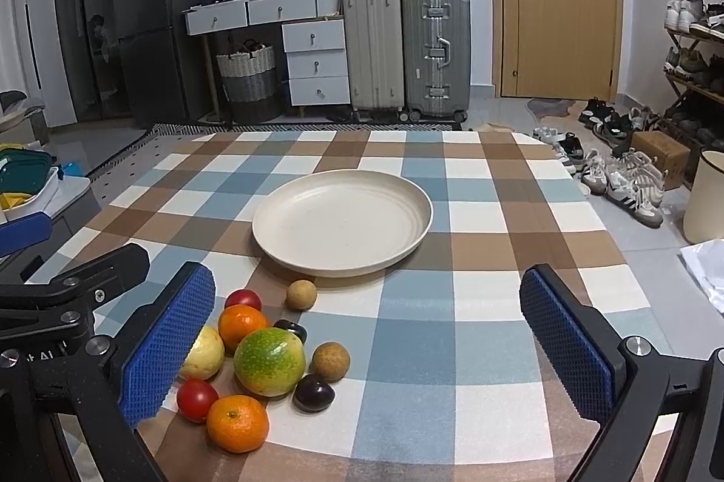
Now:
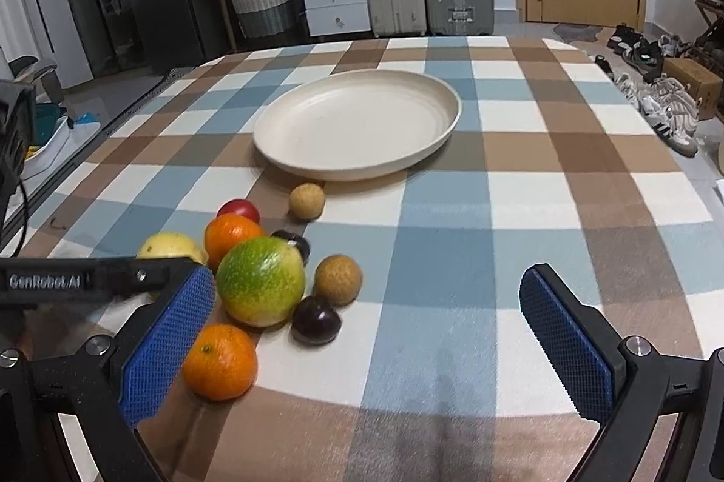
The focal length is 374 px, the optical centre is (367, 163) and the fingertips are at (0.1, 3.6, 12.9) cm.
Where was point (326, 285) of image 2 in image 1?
[322, 367]
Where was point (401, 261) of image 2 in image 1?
[380, 347]
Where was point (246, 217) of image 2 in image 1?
[252, 307]
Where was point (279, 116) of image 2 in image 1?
[272, 210]
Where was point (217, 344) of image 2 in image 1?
[240, 411]
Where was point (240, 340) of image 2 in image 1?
[256, 407]
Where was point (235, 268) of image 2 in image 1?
[252, 352]
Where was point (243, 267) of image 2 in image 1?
[259, 352]
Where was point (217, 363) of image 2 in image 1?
[240, 425]
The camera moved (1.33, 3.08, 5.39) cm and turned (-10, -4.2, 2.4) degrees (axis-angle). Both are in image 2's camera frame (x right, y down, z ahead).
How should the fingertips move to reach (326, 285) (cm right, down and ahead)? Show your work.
Same point in image 1: (322, 367)
Lens distortion: too large to triangulate
Depth: about 18.6 cm
Right of the camera: about -2.1 cm
Down from the camera: about 6.3 cm
From the fingertips = (right, down, depth) - fingertips = (-2.1, 6.3, 18.6) - (0.1, 3.6, 12.9) = (-2.2, 2.7, 5.7) cm
Between the fingers? no
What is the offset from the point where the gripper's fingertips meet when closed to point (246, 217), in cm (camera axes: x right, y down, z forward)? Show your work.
Same point in image 1: (252, 307)
Lens distortion: too large to triangulate
Depth: about 23.3 cm
Right of the camera: about -7.9 cm
Down from the camera: about 3.5 cm
From the fingertips = (right, down, depth) - fingertips = (-7.9, 3.5, 23.3) - (0.1, 3.6, 12.9) = (-8.0, -0.1, 10.4) cm
Between the fingers? no
